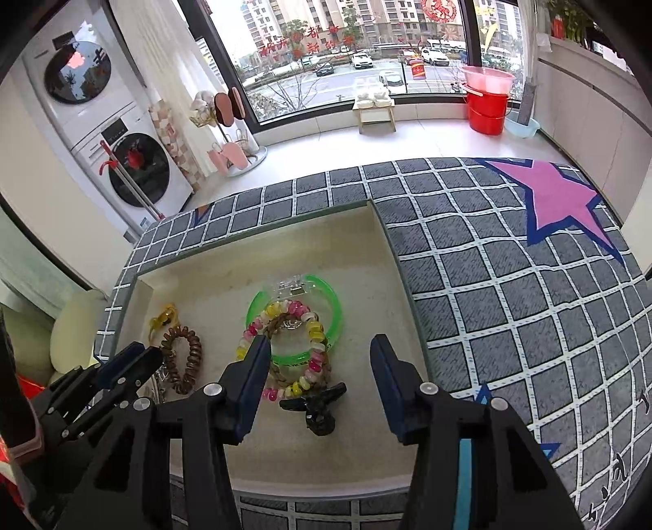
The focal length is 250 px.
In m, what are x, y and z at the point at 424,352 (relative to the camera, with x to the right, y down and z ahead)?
(0.059, 0.041, 0.127)

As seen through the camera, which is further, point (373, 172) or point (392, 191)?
point (373, 172)

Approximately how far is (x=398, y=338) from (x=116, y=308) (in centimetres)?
37.9

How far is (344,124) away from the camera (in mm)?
1572

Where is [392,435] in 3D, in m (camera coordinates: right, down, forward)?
(0.046, 0.098, 0.130)

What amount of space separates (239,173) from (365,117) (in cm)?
94.2

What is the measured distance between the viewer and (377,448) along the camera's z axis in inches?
5.03

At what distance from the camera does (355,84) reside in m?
1.382

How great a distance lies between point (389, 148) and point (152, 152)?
1499 mm

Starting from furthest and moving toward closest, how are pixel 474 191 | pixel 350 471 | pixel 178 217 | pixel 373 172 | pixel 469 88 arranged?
pixel 469 88
pixel 178 217
pixel 373 172
pixel 474 191
pixel 350 471

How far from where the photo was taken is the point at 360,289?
0.196 meters

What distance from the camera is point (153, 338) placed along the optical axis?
0.224m

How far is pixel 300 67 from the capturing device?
1.298 metres

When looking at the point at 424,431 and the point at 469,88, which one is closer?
the point at 424,431

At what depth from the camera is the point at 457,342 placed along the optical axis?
0.153 metres

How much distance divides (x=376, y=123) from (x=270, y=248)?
170.3 centimetres

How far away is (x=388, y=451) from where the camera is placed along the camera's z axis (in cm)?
12.5
